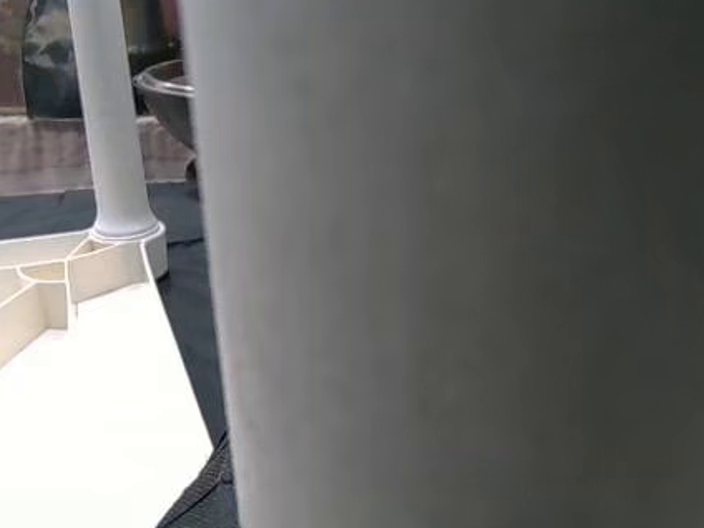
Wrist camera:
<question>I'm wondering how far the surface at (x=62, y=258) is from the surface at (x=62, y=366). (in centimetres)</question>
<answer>The segment joining the surface at (x=62, y=366) and the surface at (x=62, y=258) has a length of 12.1 centimetres.</answer>
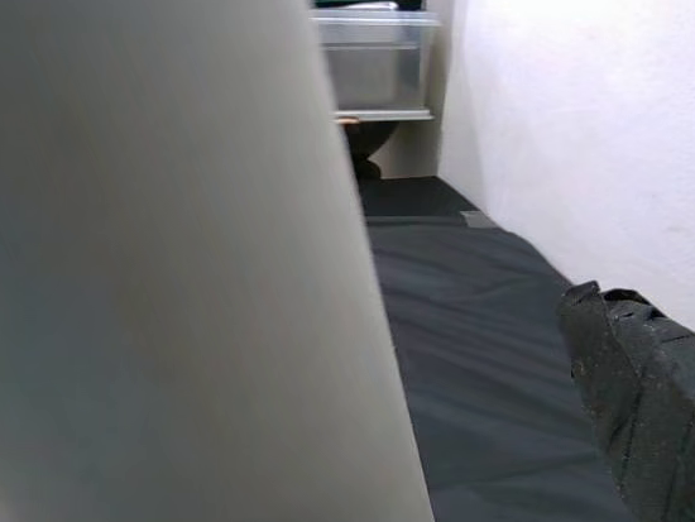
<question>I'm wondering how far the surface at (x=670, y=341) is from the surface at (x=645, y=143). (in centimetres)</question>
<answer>The segment joining the surface at (x=645, y=143) and the surface at (x=670, y=341) has a length of 39.5 centimetres.</answer>
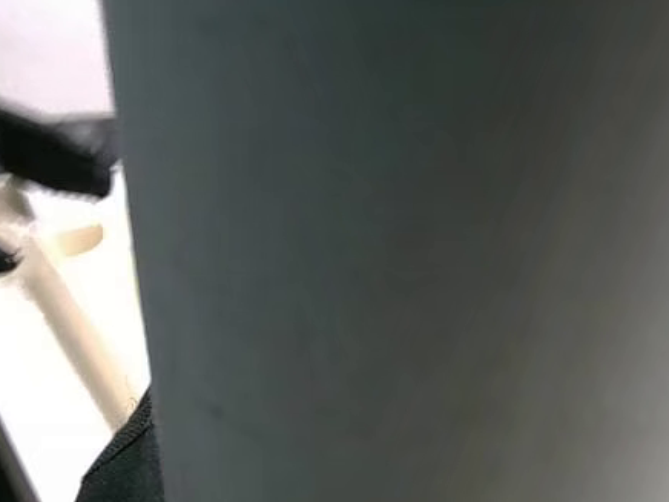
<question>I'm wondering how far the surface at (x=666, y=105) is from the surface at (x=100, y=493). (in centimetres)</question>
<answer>The segment joining the surface at (x=100, y=493) and the surface at (x=666, y=105) has a length of 6.5 centimetres.</answer>
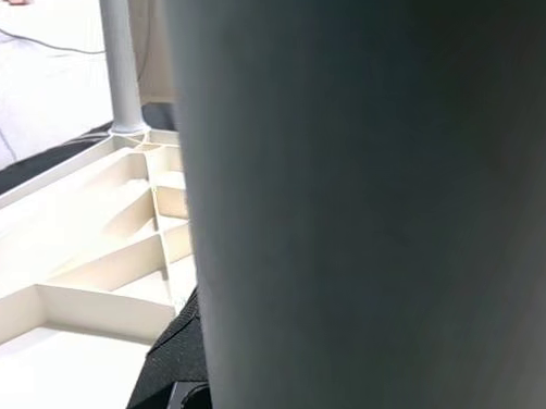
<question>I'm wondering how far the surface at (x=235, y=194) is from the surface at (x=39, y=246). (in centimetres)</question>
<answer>The segment joining the surface at (x=39, y=246) and the surface at (x=235, y=194) has a length of 38.6 centimetres.</answer>
